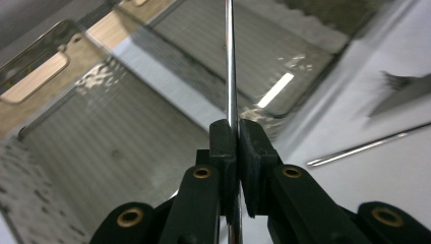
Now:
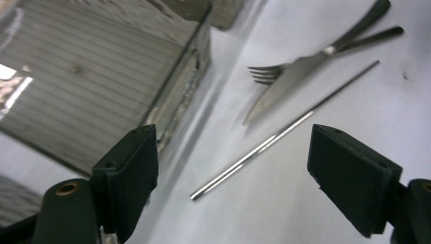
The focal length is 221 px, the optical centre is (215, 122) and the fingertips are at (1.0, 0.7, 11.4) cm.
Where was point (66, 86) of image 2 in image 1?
[214, 57]
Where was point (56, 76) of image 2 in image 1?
[208, 48]
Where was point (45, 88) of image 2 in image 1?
[196, 55]
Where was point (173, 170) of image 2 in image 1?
[293, 140]
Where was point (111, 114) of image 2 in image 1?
[246, 86]
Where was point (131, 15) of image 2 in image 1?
[280, 14]
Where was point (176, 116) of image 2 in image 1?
[301, 100]
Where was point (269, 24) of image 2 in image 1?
[401, 41]
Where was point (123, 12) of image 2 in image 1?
[274, 10]
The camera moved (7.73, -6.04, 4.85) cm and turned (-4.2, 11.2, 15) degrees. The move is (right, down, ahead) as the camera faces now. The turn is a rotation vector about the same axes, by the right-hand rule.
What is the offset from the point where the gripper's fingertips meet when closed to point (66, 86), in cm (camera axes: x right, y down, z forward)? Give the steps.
In image 1: (214, 57)
Lens distortion: small
Without the rotation = (214, 57) rotated by (4.2, -11.2, -15) degrees = (150, 45)
Shift in x = 150 - 66 = 84 px
Pixels from centre = 150 - 215 = -65 px
Depth = (focal length * move right - pixels from centre * move ahead) / shift = (221 * 7.73 - (-65) * 4.85) / 84 = (1708.33 - (-315.25)) / 84 = 2023.58 / 84 = 24.1 cm
Right of the camera = (x - centre x) * depth / focal length = (66 - 215) * 24.1 / 221 = -16.2 cm
Down from the camera = (y - centre y) * depth / focal length = (86 - 122) * 24.1 / 221 = -3.9 cm
Offset = (right, down, depth) - fingertips = (-16.2, -3.9, 24.1) - (1.0, 0.7, 11.4) = (-17.2, -4.6, 12.7) cm
Is that point where the fingertips would close? no
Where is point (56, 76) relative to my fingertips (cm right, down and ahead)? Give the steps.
In image 1: (208, 48)
Lens distortion: small
Without the rotation = (208, 48) rotated by (4.2, -11.2, -15) degrees = (141, 37)
Shift in x = 141 - 56 = 85 px
Pixels from centre = 141 - 215 = -74 px
Depth = (focal length * move right - pixels from centre * move ahead) / shift = (221 * 7.73 - (-74) * 4.85) / 85 = (1708.33 - (-358.9)) / 85 = 2067.23 / 85 = 24.3 cm
Right of the camera = (x - centre x) * depth / focal length = (56 - 215) * 24.3 / 221 = -17.5 cm
Down from the camera = (y - centre y) * depth / focal length = (76 - 122) * 24.3 / 221 = -5.1 cm
Offset = (right, down, depth) - fingertips = (-17.5, -5.1, 24.3) - (1.0, 0.7, 11.4) = (-18.5, -5.8, 12.9) cm
Is that point where the fingertips would close? no
